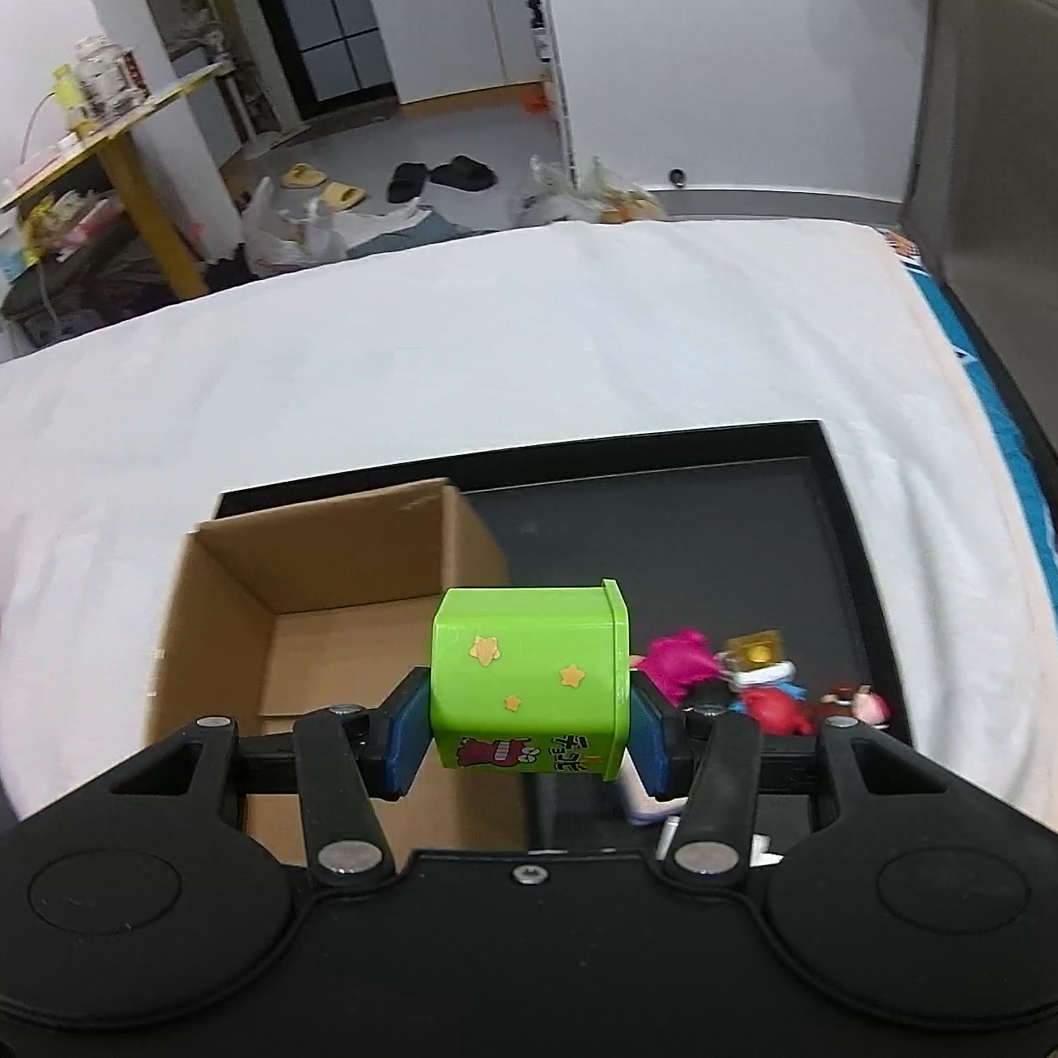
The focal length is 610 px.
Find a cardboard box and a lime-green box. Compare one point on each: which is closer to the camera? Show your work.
Cardboard box: at (301, 608), depth ≈ 34.4 cm
Lime-green box: at (527, 666), depth ≈ 12.6 cm
Compare the depths: 12.6 < 34.4
Answer: lime-green box
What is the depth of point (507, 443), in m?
0.43
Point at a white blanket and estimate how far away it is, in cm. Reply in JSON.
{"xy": [71, 465], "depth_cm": 53.0}
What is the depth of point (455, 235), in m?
1.44
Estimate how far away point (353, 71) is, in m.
2.33
